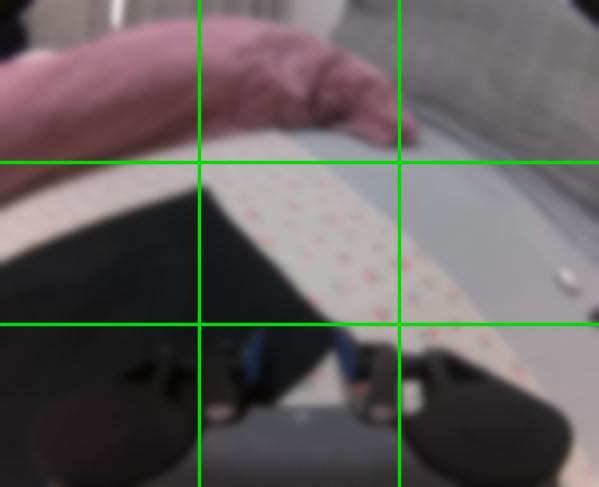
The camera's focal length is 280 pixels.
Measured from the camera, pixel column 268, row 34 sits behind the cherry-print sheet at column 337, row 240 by 15 cm.
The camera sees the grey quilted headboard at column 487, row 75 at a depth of 51 cm.
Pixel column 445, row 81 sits 63 cm from the camera.
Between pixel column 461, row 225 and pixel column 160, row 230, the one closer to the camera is pixel column 160, row 230.
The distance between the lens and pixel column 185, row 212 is 25 cm.
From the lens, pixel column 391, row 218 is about 30 cm away.
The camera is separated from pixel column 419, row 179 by 40 cm.
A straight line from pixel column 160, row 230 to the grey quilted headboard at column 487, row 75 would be 86 cm long.
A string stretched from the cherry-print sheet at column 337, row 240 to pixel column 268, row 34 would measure 47 cm.
